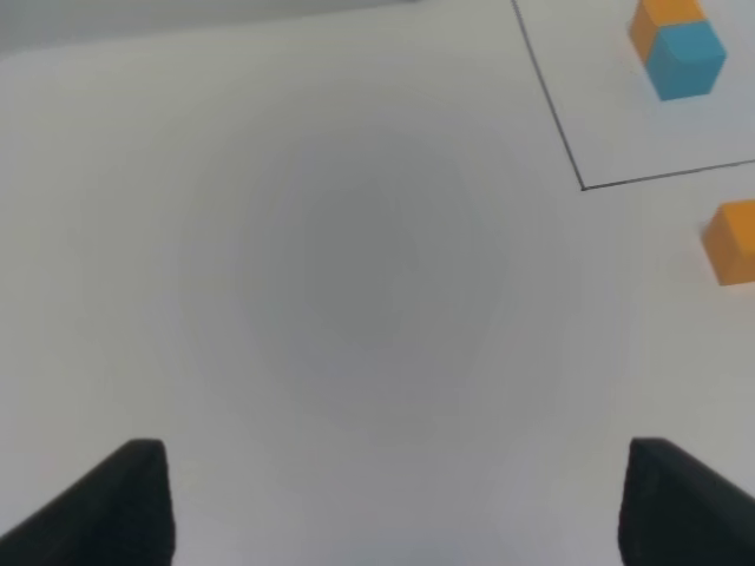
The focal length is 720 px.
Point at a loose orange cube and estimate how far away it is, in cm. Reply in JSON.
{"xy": [734, 242], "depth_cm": 44.6}
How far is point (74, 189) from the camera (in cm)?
53.6
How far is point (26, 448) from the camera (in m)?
0.436
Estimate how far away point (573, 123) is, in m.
0.540
